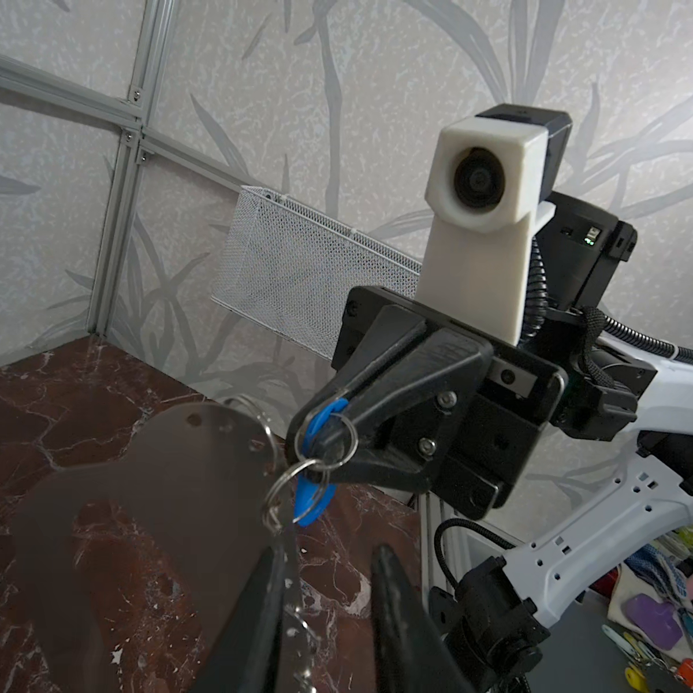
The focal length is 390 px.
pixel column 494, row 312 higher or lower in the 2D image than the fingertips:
higher
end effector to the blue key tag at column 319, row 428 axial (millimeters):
36
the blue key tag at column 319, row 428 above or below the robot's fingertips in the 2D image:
above
